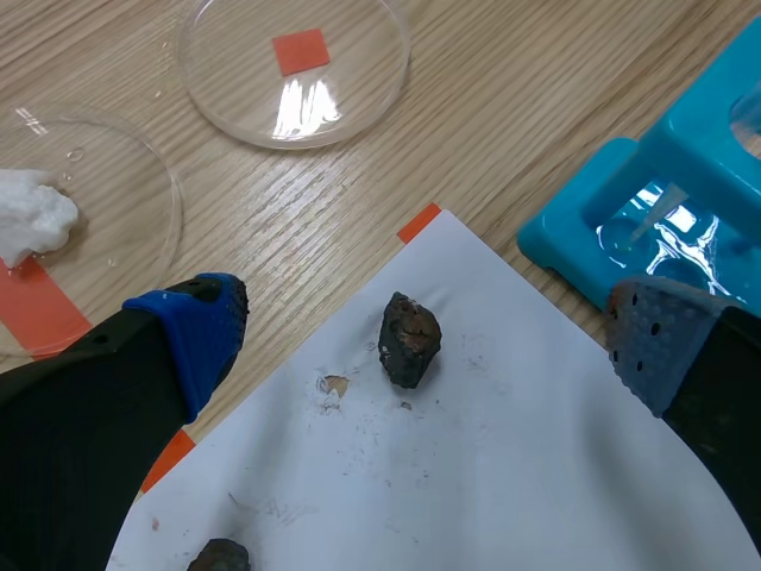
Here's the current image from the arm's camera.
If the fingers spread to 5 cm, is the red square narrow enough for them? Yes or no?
yes
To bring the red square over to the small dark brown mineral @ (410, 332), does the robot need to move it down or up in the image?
down
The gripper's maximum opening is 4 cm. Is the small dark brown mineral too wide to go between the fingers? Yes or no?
no
